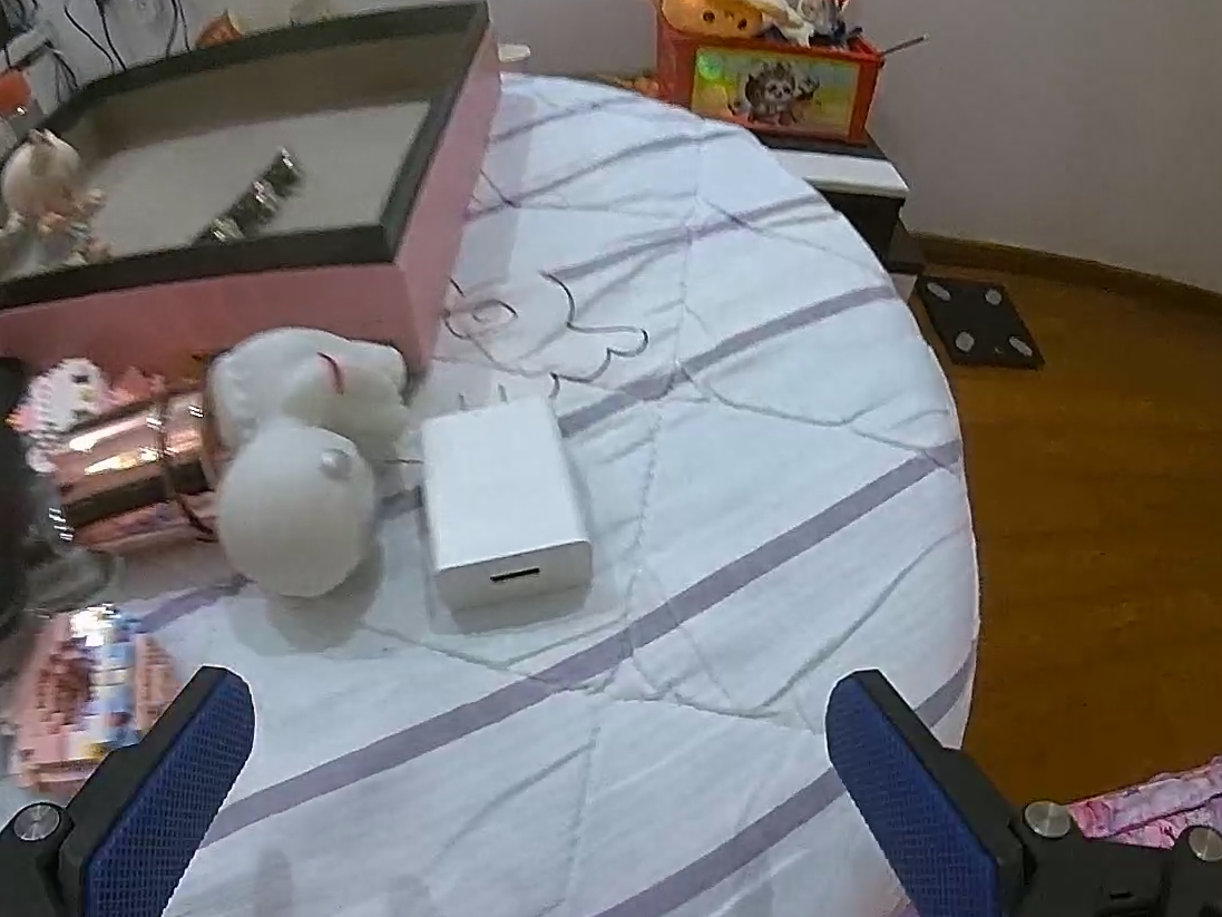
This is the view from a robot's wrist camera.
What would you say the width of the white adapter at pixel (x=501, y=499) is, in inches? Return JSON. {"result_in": 1.5}
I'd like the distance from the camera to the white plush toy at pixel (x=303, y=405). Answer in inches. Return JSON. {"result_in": 6.7}
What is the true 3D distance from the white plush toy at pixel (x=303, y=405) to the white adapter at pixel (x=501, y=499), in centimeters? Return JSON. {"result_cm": 5.7}
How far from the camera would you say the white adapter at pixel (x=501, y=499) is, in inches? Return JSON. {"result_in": 6.8}
